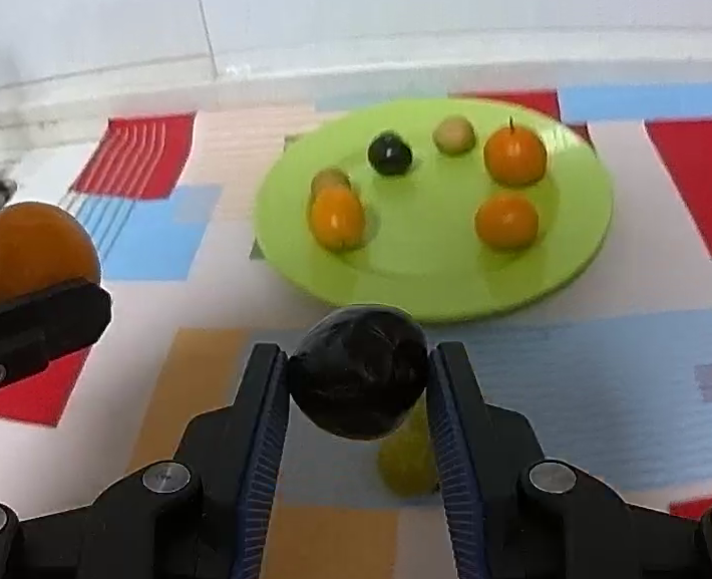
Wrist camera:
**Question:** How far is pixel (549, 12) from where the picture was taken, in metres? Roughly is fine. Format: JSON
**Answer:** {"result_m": 0.42}

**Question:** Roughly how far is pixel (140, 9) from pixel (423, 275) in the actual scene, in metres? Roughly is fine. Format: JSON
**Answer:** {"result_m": 0.32}

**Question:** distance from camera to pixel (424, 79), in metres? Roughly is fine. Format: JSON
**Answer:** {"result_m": 0.45}

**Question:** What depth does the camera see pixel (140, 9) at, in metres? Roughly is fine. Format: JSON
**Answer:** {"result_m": 0.44}

